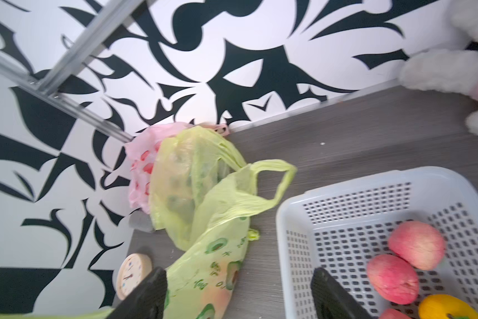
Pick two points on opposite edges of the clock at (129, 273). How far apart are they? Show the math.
Physical size ≈ 15.4 cm
Opposite edges: (116, 288), (147, 255)
Size in the image = √((147 − 116)² + (288 − 255)²) = 45 px
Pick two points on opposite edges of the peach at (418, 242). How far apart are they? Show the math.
Physical size ≈ 6.1 cm
Opposite edges: (406, 261), (431, 226)
Size in the image = √((431 − 406)² + (261 − 226)²) = 43 px
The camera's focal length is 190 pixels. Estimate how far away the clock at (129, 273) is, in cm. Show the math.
Distance = focal length × physical size / size in the image = 190 × 15.4 / 45 = 65.0 cm
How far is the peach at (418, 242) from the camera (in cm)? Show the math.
Distance = focal length × physical size / size in the image = 190 × 6.1 / 43 = 27.0 cm
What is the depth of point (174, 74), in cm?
52.9
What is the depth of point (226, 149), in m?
0.588
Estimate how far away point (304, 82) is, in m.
0.500
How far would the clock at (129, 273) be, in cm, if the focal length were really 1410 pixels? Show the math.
Distance = focal length × physical size / size in the image = 1410 × 15.4 / 45 = 482.5 cm
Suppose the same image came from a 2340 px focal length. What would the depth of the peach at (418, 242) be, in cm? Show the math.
Distance = focal length × physical size / size in the image = 2340 × 6.1 / 43 = 332.0 cm
